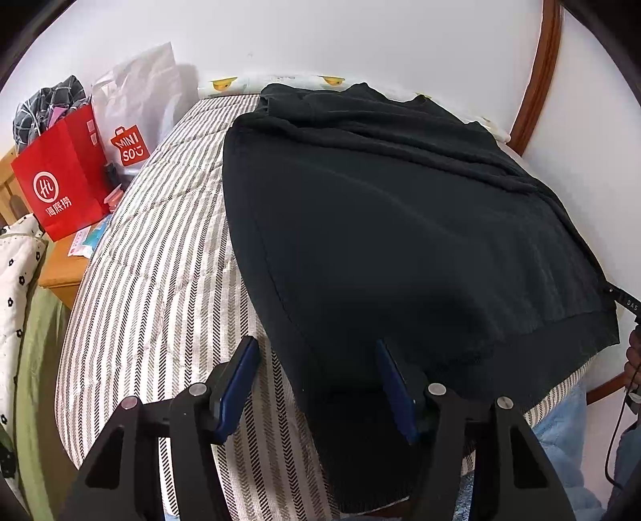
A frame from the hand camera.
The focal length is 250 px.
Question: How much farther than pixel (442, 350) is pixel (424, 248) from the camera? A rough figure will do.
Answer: around 4 centimetres

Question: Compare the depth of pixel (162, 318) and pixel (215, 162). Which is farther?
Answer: pixel (215, 162)

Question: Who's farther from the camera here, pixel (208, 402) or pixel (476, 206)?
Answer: pixel (476, 206)

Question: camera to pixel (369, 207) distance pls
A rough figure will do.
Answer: around 18 centimetres

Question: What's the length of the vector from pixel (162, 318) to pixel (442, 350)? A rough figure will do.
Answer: around 16 centimetres

